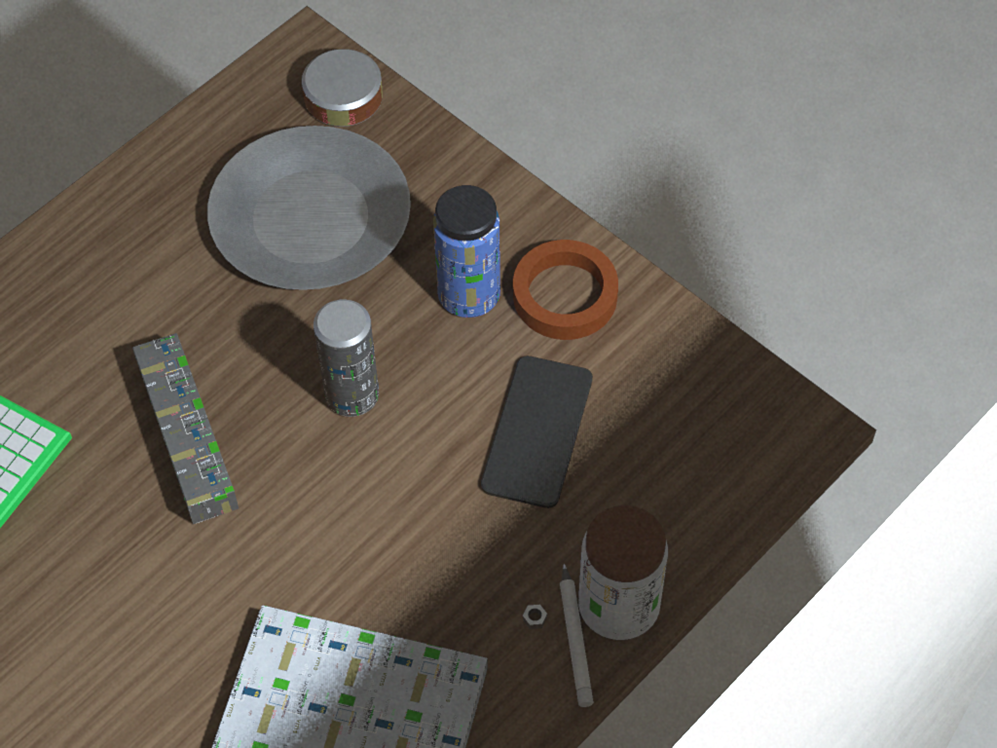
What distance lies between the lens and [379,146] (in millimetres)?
2031

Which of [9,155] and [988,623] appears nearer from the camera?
[988,623]

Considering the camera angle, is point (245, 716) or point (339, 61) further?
point (339, 61)

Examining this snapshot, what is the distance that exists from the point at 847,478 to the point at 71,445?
48.80 inches

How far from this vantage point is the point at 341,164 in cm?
203.7

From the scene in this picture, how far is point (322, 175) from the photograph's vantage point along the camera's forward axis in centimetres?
203.5

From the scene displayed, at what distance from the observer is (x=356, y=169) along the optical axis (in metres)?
2.03

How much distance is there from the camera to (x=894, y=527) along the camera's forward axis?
1188 mm

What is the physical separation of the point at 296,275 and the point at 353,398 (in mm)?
176

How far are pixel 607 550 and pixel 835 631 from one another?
49.9 centimetres

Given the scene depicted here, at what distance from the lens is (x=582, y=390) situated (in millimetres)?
1890

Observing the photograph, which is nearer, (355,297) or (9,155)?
(355,297)

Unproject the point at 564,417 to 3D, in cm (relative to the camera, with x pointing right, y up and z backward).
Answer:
(6.4, -4.2, -187.4)

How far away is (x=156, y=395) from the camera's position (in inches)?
73.15

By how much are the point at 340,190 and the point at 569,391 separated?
0.34 meters

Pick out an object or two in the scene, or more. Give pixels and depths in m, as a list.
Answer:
- marker (575, 640): 1.746 m
- box (185, 429): 1.839 m

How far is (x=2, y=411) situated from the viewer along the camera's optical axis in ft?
6.14

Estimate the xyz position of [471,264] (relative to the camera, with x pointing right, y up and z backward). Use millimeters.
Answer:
(-26, 105, -1859)
